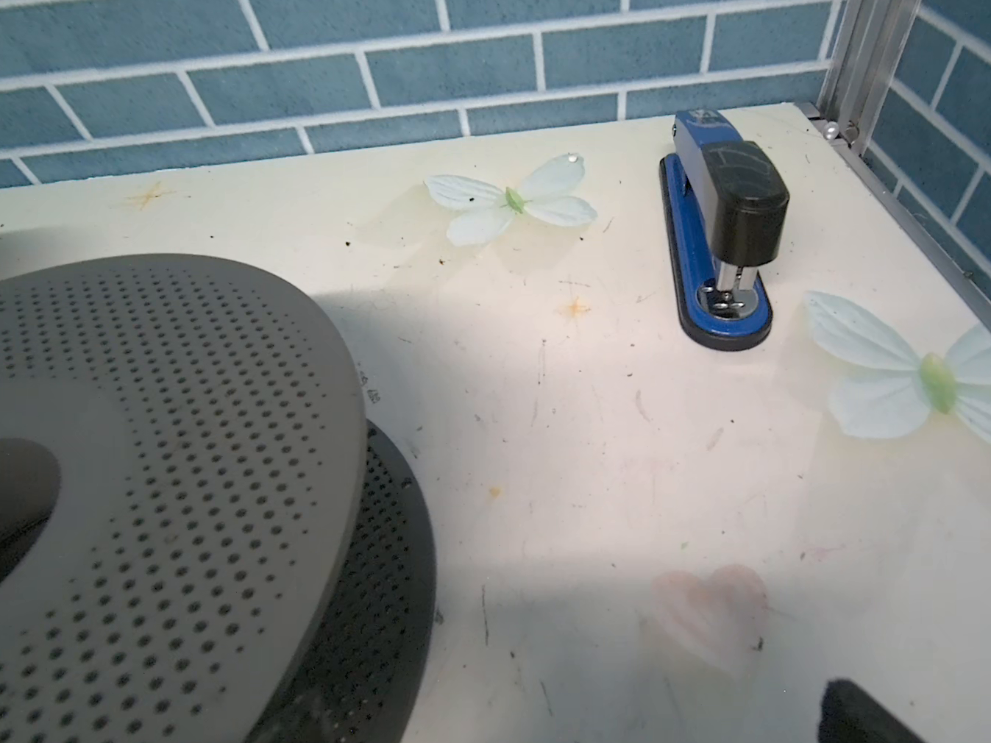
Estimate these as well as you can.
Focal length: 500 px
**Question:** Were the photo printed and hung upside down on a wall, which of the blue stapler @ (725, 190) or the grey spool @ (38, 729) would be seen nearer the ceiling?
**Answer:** The grey spool.

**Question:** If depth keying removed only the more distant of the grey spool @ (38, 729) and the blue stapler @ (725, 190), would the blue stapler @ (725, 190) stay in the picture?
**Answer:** No.

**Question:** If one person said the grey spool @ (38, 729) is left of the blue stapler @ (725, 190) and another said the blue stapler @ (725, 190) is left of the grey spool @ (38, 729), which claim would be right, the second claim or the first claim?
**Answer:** The first claim.

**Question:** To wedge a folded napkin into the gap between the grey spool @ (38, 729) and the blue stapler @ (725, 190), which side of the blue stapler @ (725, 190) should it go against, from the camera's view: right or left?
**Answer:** Left.

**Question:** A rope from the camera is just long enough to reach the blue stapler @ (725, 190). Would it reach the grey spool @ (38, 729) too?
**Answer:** Yes.

